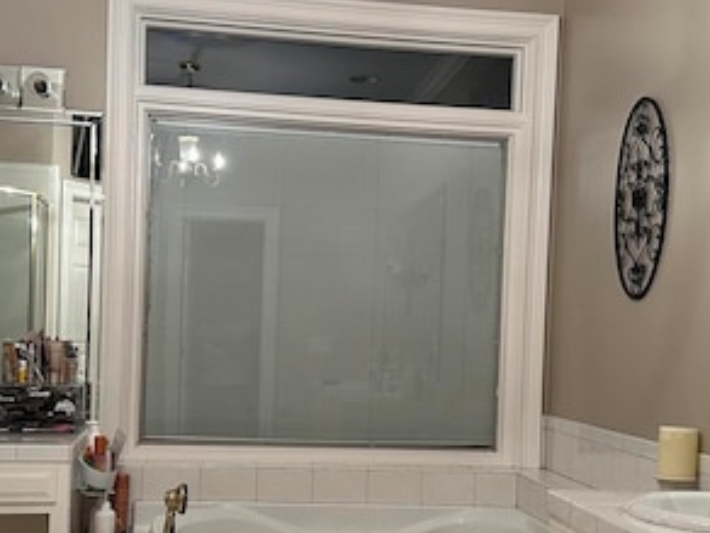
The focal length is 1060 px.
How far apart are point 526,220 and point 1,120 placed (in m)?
1.87

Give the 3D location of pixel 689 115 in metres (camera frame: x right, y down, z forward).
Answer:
(0.87, -0.39, 2.79)

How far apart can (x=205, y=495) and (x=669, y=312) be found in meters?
1.69

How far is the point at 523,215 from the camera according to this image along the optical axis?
153 inches

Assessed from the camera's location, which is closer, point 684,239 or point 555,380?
point 684,239

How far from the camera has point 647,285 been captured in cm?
299

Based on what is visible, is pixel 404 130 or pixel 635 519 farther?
pixel 404 130

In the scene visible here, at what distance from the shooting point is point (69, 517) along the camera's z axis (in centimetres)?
320

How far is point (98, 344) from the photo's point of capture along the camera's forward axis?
12.0ft

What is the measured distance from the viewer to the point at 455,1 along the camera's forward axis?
153 inches

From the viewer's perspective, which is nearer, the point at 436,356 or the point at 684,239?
the point at 684,239

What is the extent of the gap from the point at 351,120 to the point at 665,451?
5.77 feet

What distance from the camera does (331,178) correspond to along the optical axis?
3.90 m

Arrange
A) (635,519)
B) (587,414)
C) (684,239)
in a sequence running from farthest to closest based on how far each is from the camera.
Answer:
(587,414)
(684,239)
(635,519)

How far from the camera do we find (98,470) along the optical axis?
10.9 ft

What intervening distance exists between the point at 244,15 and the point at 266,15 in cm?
8

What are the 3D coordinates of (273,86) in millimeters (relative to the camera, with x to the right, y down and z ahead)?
(-291, -640, 3864)

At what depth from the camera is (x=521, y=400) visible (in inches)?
151

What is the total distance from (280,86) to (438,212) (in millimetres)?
731

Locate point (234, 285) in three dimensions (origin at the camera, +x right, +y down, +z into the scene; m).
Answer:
(-0.43, 0.07, 3.84)

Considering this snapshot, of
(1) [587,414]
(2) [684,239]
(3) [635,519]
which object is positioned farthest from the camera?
(1) [587,414]

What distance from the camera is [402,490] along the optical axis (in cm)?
368

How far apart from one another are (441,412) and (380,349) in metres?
0.32
